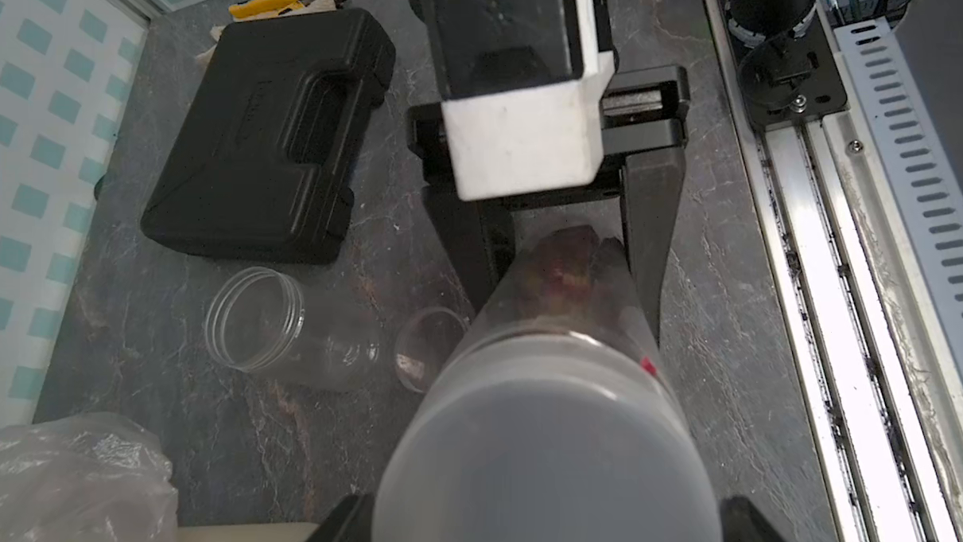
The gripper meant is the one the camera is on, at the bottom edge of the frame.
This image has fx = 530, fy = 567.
Relative to the TCP, is the metal rail near x=839, y=341 off to the right? yep
Along the tool's pointing axis, how far past the tip is the metal rail near x=839, y=341 (cm)? A rough figure will do. Say it as you would aloud. twenty-two centimetres
